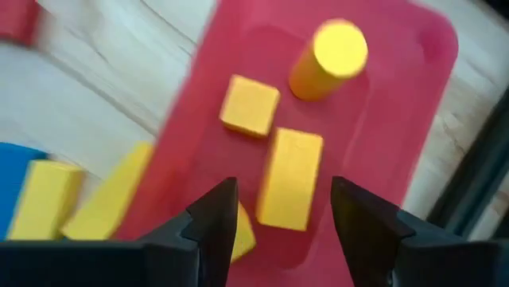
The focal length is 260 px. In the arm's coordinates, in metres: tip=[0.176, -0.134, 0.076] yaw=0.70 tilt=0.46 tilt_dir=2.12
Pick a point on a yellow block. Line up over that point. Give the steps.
Yellow block: pixel (285, 199)
Spot straight below the gripper: (270, 184)
Offset right in the image ≈ 0.009 m
Offset up in the image ≈ -0.010 m
Image right, in the arm's axes = (cos(yaw), sin(yaw)) = (cos(0.70), sin(0.70)) = (0.765, 0.644)
Image up, in the arm's axes = (-sin(yaw), cos(yaw)) = (-0.644, 0.765)
Move = offset right × image right + offset up × image up = 0.009 × (0.765, 0.644) + (-0.010) × (-0.644, 0.765) = (0.013, -0.002) m
New position = tip + move = (0.176, -0.134) + (0.013, -0.002) = (0.189, -0.136) m
Distance to move = √(0.013² + (-0.002)²) = 0.013 m
Lined up before the move (within 0.02 m)? 0.013 < 0.02, so yes
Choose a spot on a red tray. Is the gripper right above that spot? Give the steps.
Red tray: pixel (371, 119)
Spot straight below the gripper: (270, 184)
Offset right in the image ≈ 0.081 m
Offset up in the image ≈ 0.045 m
Image right, in the arm's axes = (cos(yaw), sin(yaw)) = (cos(0.70), sin(0.70)) = (0.765, 0.644)
Image up, in the arm's axes = (-sin(yaw), cos(yaw)) = (-0.644, 0.765)
Move = offset right × image right + offset up × image up = 0.081 × (0.765, 0.644) + 0.045 × (-0.644, 0.765) = (0.033, 0.087) m
New position = tip + move = (0.176, -0.134) + (0.033, 0.087) = (0.209, -0.047) m
Distance to move = √(0.033² + 0.087²) = 0.093 m
Lined up (within 0.02 m)? 0.093 ≥ 0.02, so no
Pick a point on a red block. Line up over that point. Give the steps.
Red block: pixel (21, 19)
Spot straight below the gripper: (270, 184)
Offset right in the image ≈ -0.159 m
Offset up in the image ≈ 0.104 m
Image right, in the arm's axes = (cos(yaw), sin(yaw)) = (cos(0.70), sin(0.70)) = (0.765, 0.644)
Image up, in the arm's axes = (-sin(yaw), cos(yaw)) = (-0.644, 0.765)
Move = offset right × image right + offset up × image up = -0.159 × (0.765, 0.644) + 0.104 × (-0.644, 0.765) = (-0.189, -0.023) m
New position = tip + move = (0.176, -0.134) + (-0.189, -0.023) = (-0.013, -0.157) m
Distance to move = √((-0.189)² + (-0.023)²) = 0.190 m
Lined up before the move (within 0.02 m)? 0.190 ≥ 0.02, so no
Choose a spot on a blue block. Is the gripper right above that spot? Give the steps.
Blue block: pixel (17, 155)
Spot straight below the gripper: (270, 184)
Offset right in the image ≈ -0.158 m
Offset up in the image ≈ 0.017 m
Image right, in the arm's axes = (cos(yaw), sin(yaw)) = (cos(0.70), sin(0.70)) = (0.765, 0.644)
Image up, in the arm's axes = (-sin(yaw), cos(yaw)) = (-0.644, 0.765)
Move = offset right × image right + offset up × image up = -0.158 × (0.765, 0.644) + 0.017 × (-0.644, 0.765) = (-0.132, -0.089) m
New position = tip + move = (0.176, -0.134) + (-0.132, -0.089) = (0.044, -0.223) m
Distance to move = √((-0.132)² + (-0.089)²) = 0.159 m
Lined up (within 0.02 m)? 0.159 ≥ 0.02, so no
